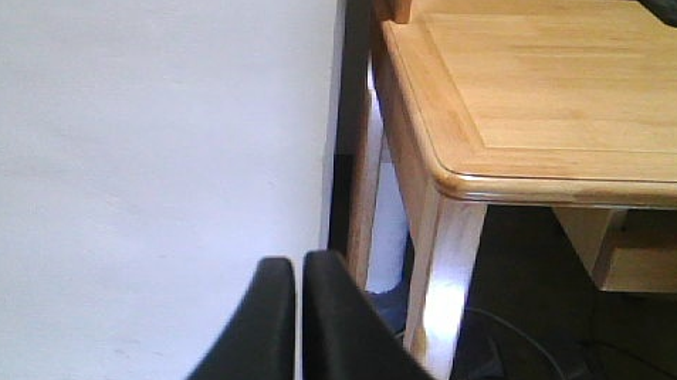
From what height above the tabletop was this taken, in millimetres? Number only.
295
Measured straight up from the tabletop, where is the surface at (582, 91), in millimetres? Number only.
0
